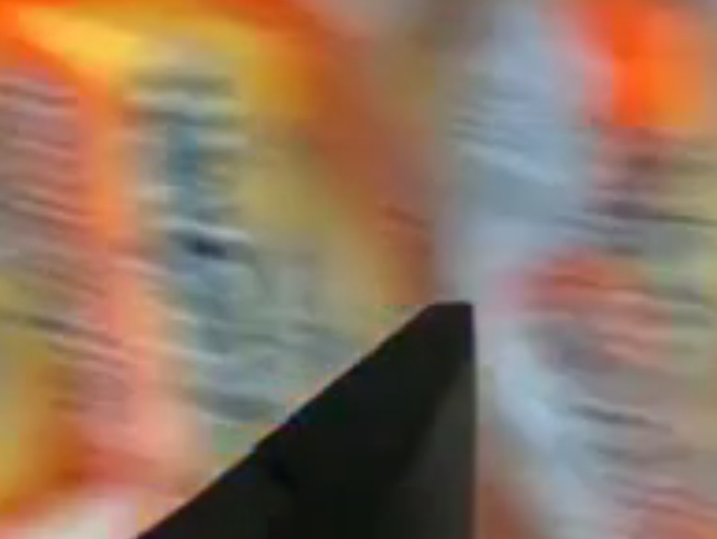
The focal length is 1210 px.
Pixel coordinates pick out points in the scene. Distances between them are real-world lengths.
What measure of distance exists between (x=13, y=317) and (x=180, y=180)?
3.7 centimetres

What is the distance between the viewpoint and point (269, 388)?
0.641ft

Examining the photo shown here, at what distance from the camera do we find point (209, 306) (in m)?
0.193

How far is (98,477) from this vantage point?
20.9 cm

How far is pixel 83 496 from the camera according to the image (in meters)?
0.211

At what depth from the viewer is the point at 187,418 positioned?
19.8 centimetres

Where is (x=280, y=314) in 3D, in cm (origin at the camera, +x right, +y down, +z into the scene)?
(-1.2, 0.7, 19.3)

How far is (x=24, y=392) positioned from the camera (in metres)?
0.206

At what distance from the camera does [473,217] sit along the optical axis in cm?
19.5

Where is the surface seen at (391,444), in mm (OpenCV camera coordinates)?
(2, 11, 79)

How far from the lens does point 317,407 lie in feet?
0.281

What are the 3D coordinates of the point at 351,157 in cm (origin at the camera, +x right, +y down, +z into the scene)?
(-0.1, -1.8, 19.1)

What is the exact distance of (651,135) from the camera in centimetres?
18.9
